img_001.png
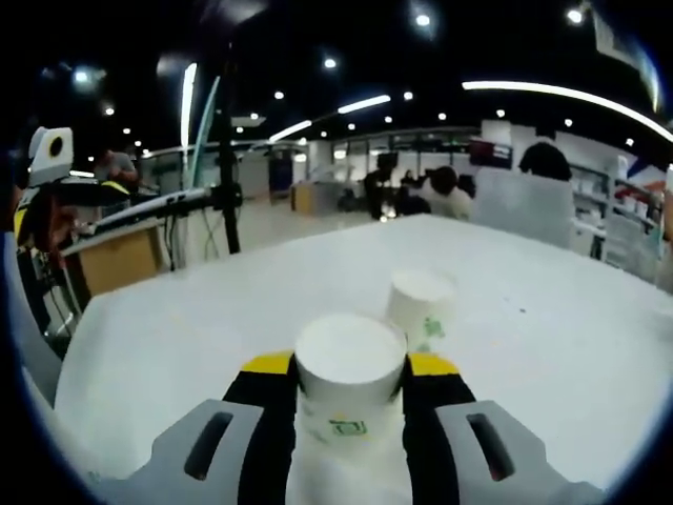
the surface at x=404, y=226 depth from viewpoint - 0.721 m.
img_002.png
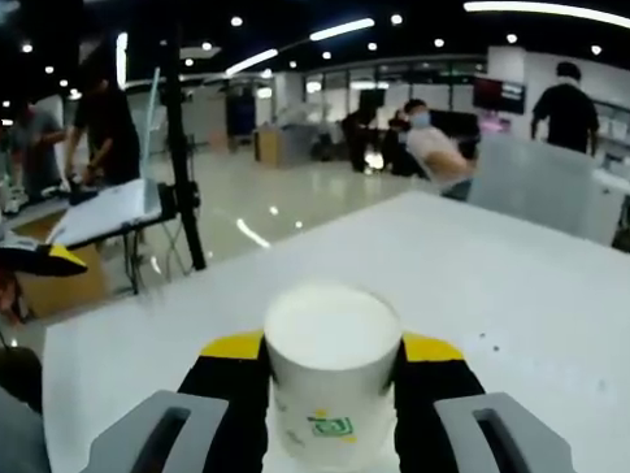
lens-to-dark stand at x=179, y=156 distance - 0.546 m.
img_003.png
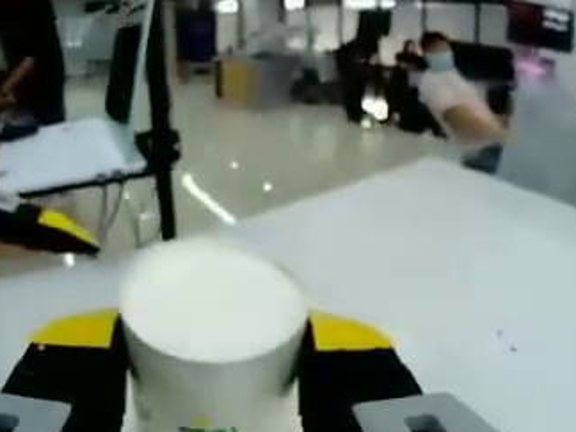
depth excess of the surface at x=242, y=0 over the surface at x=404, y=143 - 0.868 m.
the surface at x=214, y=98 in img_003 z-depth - 5.743 m.
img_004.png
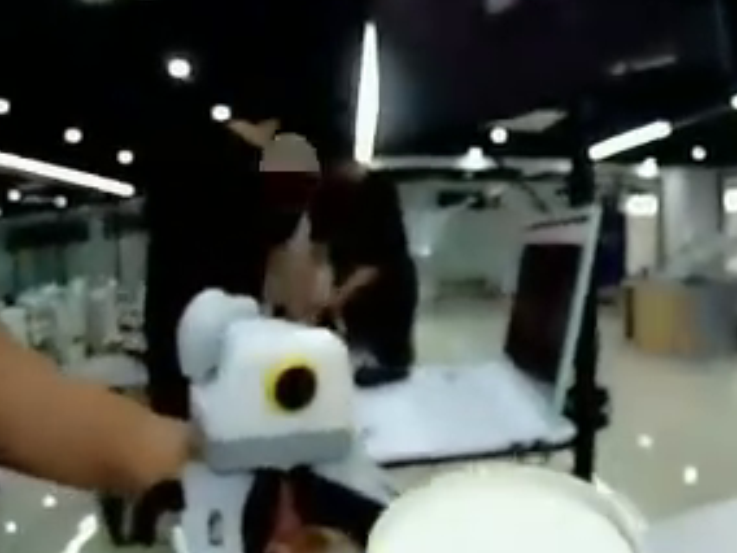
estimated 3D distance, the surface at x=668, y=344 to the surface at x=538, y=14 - 4.959 m.
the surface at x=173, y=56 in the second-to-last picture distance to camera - 5.274 m.
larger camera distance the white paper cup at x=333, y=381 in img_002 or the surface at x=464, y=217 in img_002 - The surface at x=464, y=217 in img_002.
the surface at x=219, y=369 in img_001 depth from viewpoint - 0.162 m.
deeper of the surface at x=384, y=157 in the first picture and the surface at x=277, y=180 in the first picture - The surface at x=277, y=180 in the first picture.
